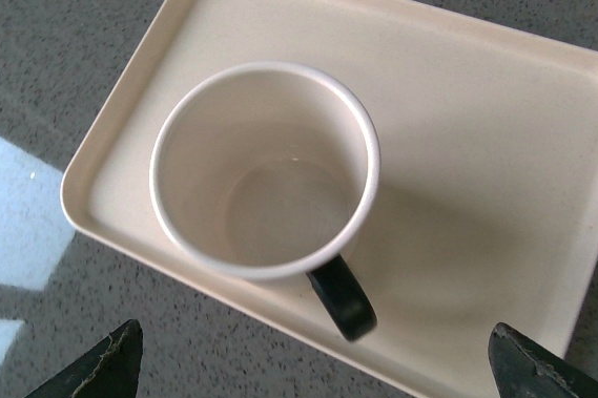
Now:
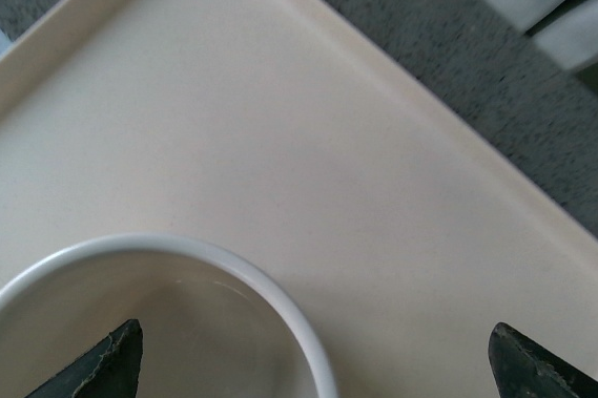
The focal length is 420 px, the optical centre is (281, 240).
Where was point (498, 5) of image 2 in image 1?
out of view
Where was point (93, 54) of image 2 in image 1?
[171, 64]
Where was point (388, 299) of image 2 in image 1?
[424, 141]
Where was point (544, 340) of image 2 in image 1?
[555, 128]
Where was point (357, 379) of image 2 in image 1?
[423, 199]
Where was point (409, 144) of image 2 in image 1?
[400, 39]
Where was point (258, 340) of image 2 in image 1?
[342, 196]
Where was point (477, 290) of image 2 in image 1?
[488, 112]
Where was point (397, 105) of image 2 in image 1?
[382, 18]
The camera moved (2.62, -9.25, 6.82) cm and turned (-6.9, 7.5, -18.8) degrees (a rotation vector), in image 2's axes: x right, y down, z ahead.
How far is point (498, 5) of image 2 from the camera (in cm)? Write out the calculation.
In image 1: out of view, so can't triangulate
Depth by eye ≈ 21.6 cm
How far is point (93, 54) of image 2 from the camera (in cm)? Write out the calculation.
In image 1: (171, 64)
Lens distortion: small
With the camera's turn undone = (171, 64) rotated by (6.9, -7.5, 18.8) degrees = (181, -45)
Parallax in y = -45 - 54 = -99 px
Pixels from centre = -45 - 240 = -285 px
Depth = (focal length · move down - pixels from centre · move ahead) / parallax = (420 · (-9.25) - (-285) · 6.82) / (-99) = (-3885 - (-1943.7)) / (-99) = -1941.3 / (-99) = 19.6 cm
